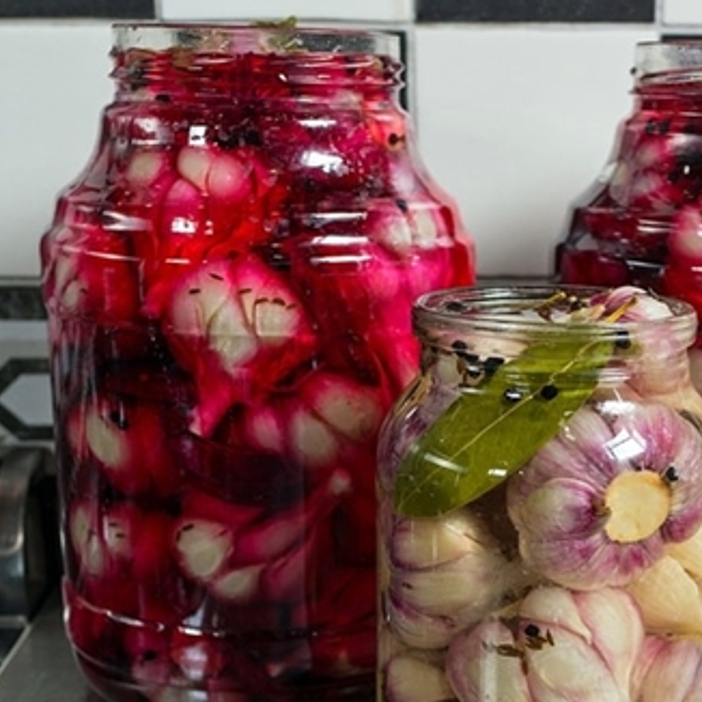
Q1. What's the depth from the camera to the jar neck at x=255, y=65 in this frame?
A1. ~654 mm

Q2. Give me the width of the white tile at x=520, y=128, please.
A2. ~104 mm

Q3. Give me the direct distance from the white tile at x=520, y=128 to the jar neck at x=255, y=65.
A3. ~180 mm

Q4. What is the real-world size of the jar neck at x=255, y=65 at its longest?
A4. ~96 mm

